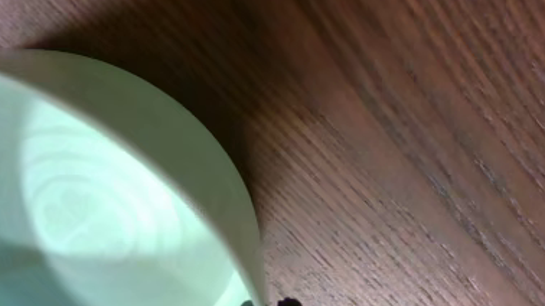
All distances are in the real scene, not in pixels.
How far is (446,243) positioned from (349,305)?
3.4 centimetres

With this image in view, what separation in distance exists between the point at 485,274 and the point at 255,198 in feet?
0.21

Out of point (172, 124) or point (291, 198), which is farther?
point (291, 198)

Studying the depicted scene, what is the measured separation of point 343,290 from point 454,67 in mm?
69

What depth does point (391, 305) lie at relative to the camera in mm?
134

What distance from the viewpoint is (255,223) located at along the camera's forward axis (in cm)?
12.3

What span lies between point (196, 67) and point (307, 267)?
2.47 inches

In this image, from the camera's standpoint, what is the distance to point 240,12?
104mm

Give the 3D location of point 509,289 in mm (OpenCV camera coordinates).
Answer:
(65, 37, 127)

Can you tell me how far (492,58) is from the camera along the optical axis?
0.10 m

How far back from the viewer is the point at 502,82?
104 mm

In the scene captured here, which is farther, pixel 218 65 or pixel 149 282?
pixel 149 282

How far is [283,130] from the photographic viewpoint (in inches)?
4.52

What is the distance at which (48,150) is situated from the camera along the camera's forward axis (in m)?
0.12

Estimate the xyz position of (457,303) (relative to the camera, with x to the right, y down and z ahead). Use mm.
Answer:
(52, 43, 131)

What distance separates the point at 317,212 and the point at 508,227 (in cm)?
4.9

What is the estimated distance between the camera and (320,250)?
128 millimetres

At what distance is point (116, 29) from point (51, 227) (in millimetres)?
62

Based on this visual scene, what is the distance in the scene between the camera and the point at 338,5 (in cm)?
10.1

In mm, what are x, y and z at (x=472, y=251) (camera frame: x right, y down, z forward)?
(53, 26, 123)
